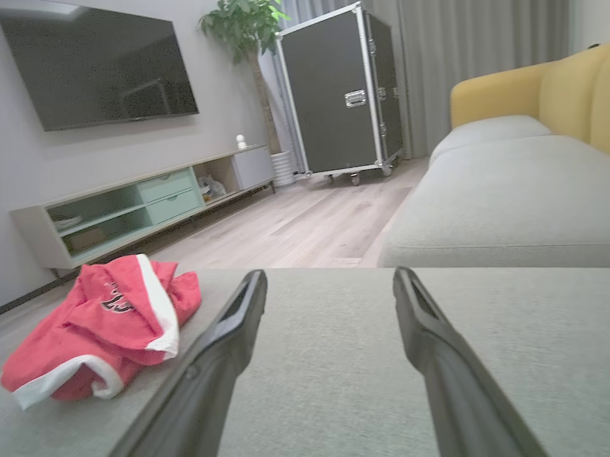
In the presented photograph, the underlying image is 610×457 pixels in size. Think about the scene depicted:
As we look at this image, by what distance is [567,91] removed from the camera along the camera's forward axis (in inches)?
54.56

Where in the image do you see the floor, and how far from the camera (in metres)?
(300, 229), 1.945 metres

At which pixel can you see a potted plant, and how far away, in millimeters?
(239, 22), 2997 millimeters

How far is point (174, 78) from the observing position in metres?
2.62

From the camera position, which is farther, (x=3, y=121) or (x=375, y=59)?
(x=375, y=59)

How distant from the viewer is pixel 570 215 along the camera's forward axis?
19.72 inches

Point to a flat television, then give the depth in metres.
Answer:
[97,70], 2.128 metres

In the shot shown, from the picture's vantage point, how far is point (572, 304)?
10.72 inches

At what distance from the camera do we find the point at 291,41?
253.8 cm

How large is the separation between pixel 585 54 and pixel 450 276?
5.359 ft

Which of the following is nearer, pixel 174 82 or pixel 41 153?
pixel 41 153

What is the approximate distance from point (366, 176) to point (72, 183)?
7.474 feet

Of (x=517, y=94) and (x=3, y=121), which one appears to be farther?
(x=517, y=94)

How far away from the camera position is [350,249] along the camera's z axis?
1.48 metres

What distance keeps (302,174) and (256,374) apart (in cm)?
356.9

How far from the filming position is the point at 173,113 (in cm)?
260.1

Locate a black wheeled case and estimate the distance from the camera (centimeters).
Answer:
[341, 95], 252.3 centimeters

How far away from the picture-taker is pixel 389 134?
276.7 cm

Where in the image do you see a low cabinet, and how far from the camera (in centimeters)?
(135, 209), 208.9 centimeters

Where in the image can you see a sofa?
[554,203]

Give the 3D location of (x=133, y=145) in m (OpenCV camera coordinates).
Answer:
(-1.240, -0.601, 2.392)

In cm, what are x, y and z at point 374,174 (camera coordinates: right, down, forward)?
(66.7, -51.0, 300.7)

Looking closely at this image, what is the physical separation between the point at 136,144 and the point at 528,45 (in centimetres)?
334.8
